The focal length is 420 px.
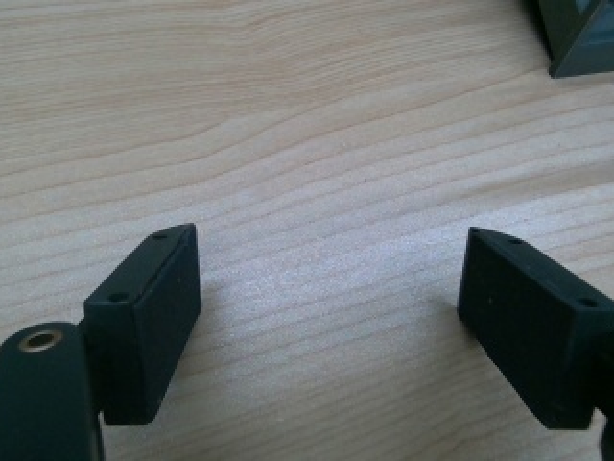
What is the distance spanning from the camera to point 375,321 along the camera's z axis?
0.366ft

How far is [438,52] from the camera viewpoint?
0.532 ft

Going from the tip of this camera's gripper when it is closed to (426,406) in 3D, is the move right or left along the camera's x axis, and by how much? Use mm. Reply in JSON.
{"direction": "right", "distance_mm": 24}

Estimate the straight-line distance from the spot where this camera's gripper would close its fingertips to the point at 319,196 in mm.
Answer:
23

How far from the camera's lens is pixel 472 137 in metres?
0.142

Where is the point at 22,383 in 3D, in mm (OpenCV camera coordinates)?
(-36, 20, 52)

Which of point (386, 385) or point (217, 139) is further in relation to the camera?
point (217, 139)

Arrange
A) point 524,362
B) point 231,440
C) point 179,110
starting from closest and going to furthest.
point 524,362
point 231,440
point 179,110

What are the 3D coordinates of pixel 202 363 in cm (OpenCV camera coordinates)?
(-2.7, 3.4, 10.5)

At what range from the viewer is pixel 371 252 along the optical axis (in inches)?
4.77

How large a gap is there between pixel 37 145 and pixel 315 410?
121 mm

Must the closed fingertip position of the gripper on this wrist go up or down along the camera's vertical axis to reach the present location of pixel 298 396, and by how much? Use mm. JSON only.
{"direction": "down", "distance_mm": 33}

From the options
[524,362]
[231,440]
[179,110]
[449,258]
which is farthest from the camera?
[179,110]

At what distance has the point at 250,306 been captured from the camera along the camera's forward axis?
4.42 inches

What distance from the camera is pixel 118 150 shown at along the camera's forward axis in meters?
0.134

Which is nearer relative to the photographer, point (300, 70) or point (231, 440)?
point (231, 440)

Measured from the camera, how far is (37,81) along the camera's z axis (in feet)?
0.485

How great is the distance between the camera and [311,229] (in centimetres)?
12.3

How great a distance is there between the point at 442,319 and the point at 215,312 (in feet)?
0.199

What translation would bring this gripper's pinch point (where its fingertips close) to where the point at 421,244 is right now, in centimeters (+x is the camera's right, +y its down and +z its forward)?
(2.8, -0.3, 0.9)

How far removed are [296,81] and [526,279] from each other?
0.366 ft

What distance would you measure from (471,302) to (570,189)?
5.8 cm

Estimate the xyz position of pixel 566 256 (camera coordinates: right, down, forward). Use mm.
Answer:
(75, 7, 122)

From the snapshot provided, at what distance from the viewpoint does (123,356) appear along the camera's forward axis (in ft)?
0.204

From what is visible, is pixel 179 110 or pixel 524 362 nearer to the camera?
pixel 524 362

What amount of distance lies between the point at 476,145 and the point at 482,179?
0.014m
